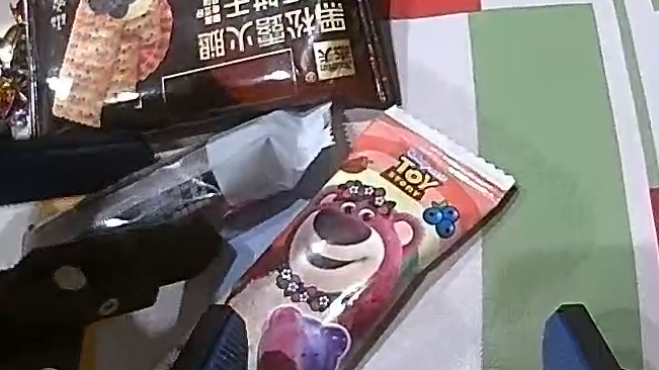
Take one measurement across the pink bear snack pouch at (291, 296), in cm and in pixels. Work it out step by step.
Actual size ≈ 3.3 cm
Edges: (255, 263), (360, 357)
Apparent size = √((360 - 255)² + (357 - 263)²) = 141 px
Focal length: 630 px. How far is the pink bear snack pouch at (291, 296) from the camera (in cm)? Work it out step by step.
Distance from the camera = focal length · actual size / apparent size = 630 · 3.3 / 141 = 14.7 cm
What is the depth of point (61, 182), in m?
0.15
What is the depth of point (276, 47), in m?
0.17
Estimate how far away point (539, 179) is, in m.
0.16
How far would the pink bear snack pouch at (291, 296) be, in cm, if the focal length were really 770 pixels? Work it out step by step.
Distance from the camera = focal length · actual size / apparent size = 770 · 3.3 / 141 = 18.0 cm
